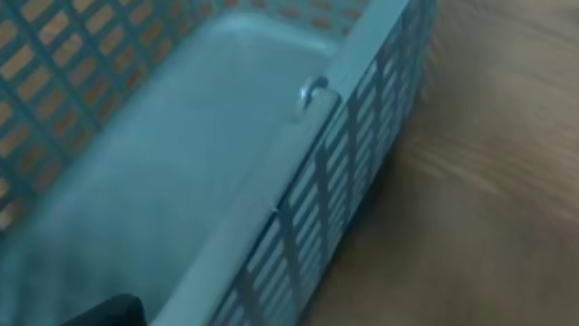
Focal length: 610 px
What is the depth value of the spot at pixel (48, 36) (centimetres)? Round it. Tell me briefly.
Estimated at 48cm.

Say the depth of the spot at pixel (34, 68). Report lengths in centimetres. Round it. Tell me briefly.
Roughly 48cm.

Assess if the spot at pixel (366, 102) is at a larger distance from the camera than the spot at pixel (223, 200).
No

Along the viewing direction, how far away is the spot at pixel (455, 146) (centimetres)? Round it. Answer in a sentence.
It's 55cm away.

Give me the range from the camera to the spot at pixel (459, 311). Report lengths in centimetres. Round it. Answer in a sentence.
It's roughly 47cm from the lens.

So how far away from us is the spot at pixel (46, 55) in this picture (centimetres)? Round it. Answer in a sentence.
It's 48cm away.

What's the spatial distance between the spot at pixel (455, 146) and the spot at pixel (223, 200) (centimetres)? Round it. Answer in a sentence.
I'd say 21cm.

